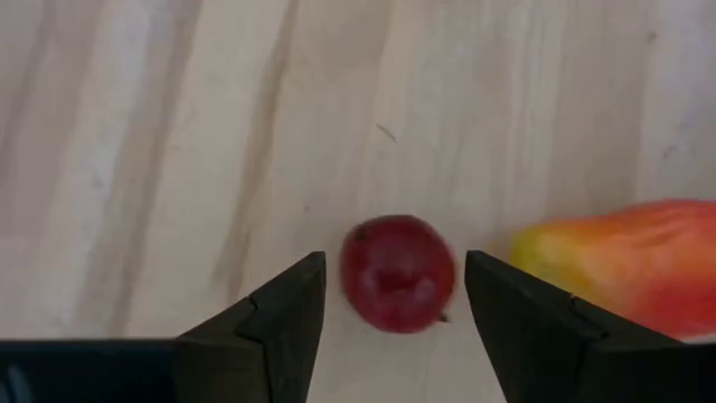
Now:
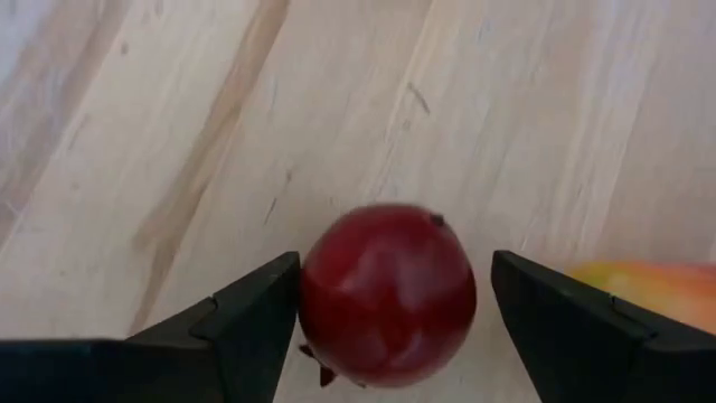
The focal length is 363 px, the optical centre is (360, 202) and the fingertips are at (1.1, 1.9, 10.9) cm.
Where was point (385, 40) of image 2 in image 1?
[353, 96]
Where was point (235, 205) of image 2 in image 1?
[274, 237]
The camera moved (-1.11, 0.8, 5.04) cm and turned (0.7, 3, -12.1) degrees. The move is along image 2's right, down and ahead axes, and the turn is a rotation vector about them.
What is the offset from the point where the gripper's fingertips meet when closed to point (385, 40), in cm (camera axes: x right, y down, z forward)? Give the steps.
Match in image 1: (353, 96)
Lens distortion: small
With the camera's turn undone = (353, 96) rotated by (-0.7, -3, 12.1) degrees = (356, 100)
Shift in y = 100 − 40 = 60 px
Pixels from centre = 100 − 202 = -102 px
Depth = (focal length × move down − pixels from centre × move ahead) / shift = (363 × 0.8 − (-102) × 5.04) / 60 = (290.4 − (-514.08)) / 60 = 804.48 / 60 = 13.4 cm
Right of the camera = (x − centre x) × depth / focal length = (385 − 360) × 13.4 / 363 = 0.9 cm
Down from the camera = (y − centre y) × depth / focal length = (40 − 202) × 13.4 / 363 = -6.0 cm
From the fingertips = (right, down, depth) − fingertips = (0.9, -6.0, 13.4) − (1.1, 1.9, 10.9) = (-0.2, -7.9, 2.5) cm
Between the fingers? no
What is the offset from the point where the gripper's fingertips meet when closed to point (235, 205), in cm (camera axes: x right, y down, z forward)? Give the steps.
Match in image 1: (274, 237)
Lens distortion: small
With the camera's turn undone = (274, 237) rotated by (-0.7, -3, 12.1) degrees = (248, 221)
Shift in y = 221 − 205 = 16 px
Pixels from centre = 221 − 202 = 19 px
Depth = (focal length × move down − pixels from centre × move ahead) / shift = (363 × 0.8 − 19 × 5.04) / 16 = (290.4 − 95.76) / 16 = 194.64 / 16 = 12.2 cm
Right of the camera = (x − centre x) × depth / focal length = (235 − 360) × 12.2 / 363 = -4.2 cm
Down from the camera = (y − centre y) × depth / focal length = (205 − 202) × 12.2 / 363 = 0.1 cm
From the fingertips = (right, down, depth) − fingertips = (-4.2, 0.1, 12.2) − (1.1, 1.9, 10.9) = (-5.3, -1.8, 1.3) cm
Between the fingers? no
